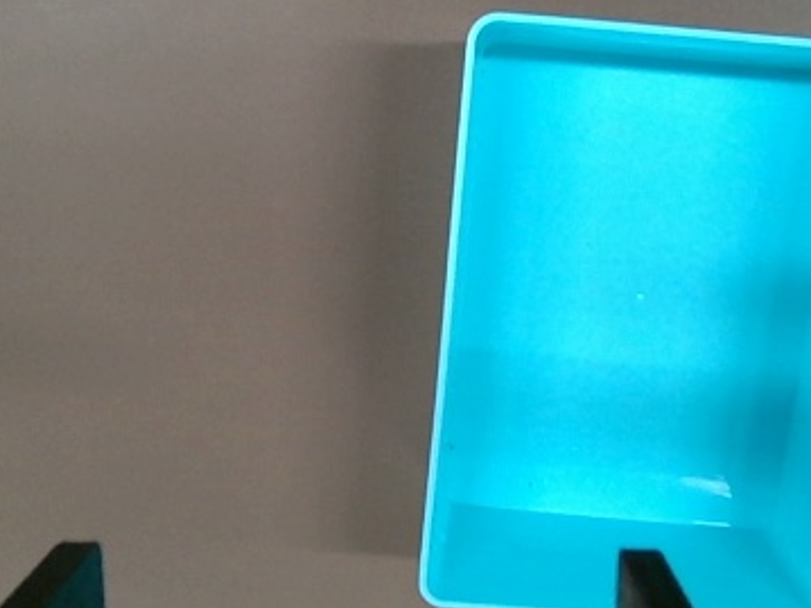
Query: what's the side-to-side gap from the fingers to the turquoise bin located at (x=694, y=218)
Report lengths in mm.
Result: The lateral shift required before the jaws line up with the turquoise bin located at (x=694, y=218) is 178mm to the right.
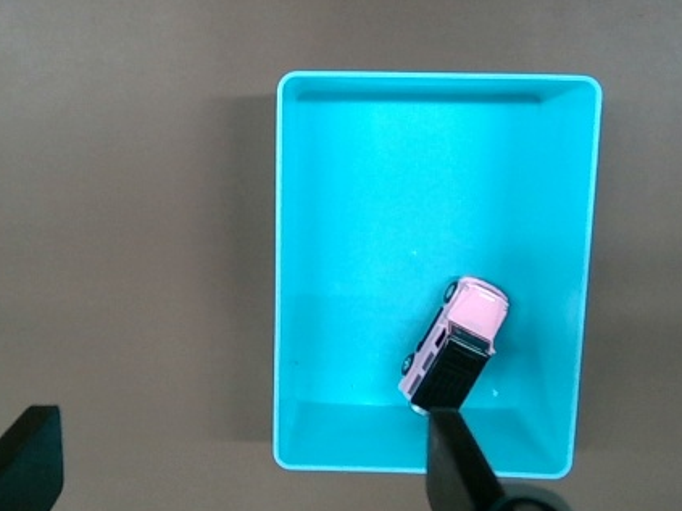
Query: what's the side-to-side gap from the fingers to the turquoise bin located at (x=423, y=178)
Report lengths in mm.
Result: The lateral shift required before the jaws line up with the turquoise bin located at (x=423, y=178) is 134mm to the right.
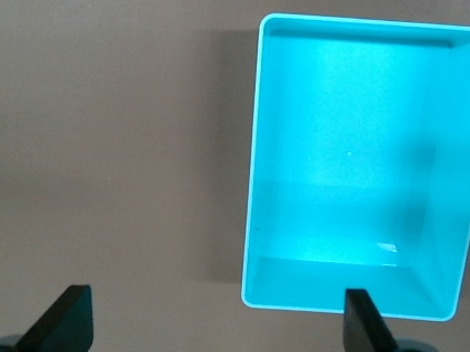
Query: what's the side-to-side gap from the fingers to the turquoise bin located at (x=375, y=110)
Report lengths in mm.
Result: The lateral shift required before the jaws line up with the turquoise bin located at (x=375, y=110) is 167mm to the right.
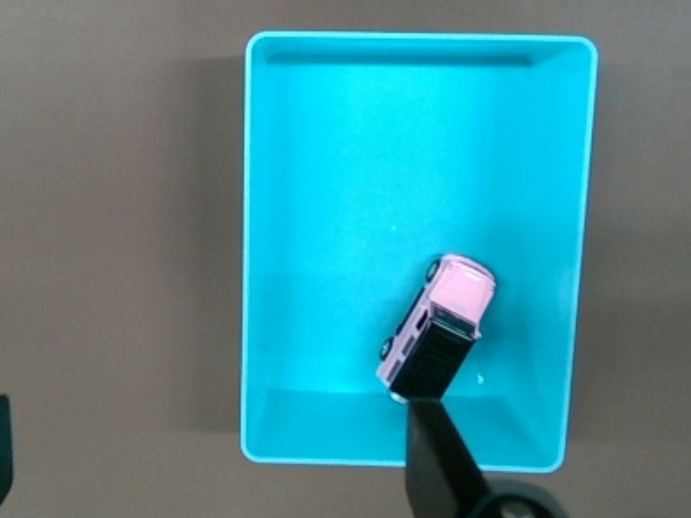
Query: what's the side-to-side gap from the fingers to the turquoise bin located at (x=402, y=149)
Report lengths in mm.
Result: The lateral shift required before the jaws line up with the turquoise bin located at (x=402, y=149) is 134mm to the right.
